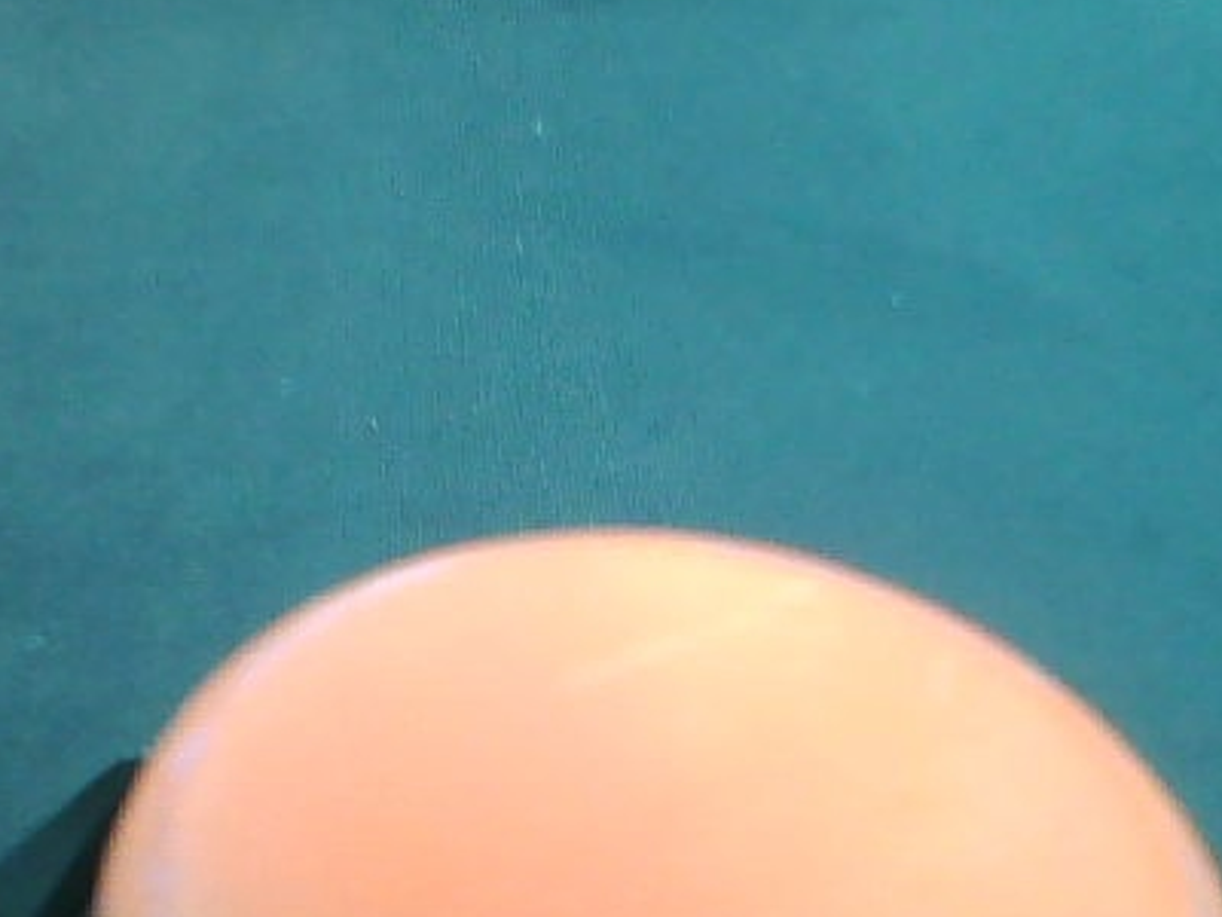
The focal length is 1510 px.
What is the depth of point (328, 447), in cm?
52.6
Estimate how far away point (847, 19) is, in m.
0.71
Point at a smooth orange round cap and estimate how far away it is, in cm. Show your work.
Pixel: (594, 872)
Edges: (105, 877), (1217, 877)
Apparent size = 1217 - 105 = 1112 px
Physical size ≈ 6.2 cm
Depth = focal length * physical size / apparent size = 1510 * 6.2 / 1112 = 8.4 cm
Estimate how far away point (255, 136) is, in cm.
64.1
